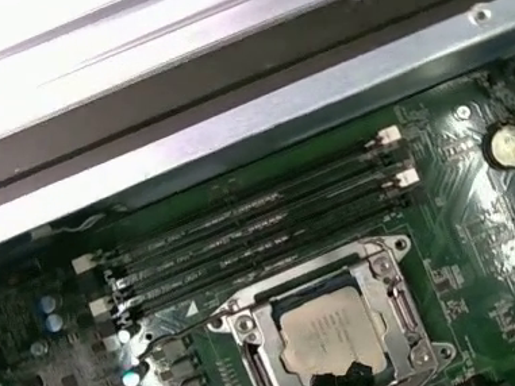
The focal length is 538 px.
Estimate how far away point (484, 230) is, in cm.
25.8
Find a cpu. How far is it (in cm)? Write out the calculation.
Pixel: (334, 332)
Opposite edges: (282, 338), (382, 327)
Apparent size = √((382 - 282)² + (338 - 327)²) = 101 px
Physical size ≈ 4.7 cm
Distance = focal length · physical size / apparent size = 538 · 4.7 / 101 = 25.0 cm
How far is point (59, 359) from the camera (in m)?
0.252
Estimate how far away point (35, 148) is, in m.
0.103
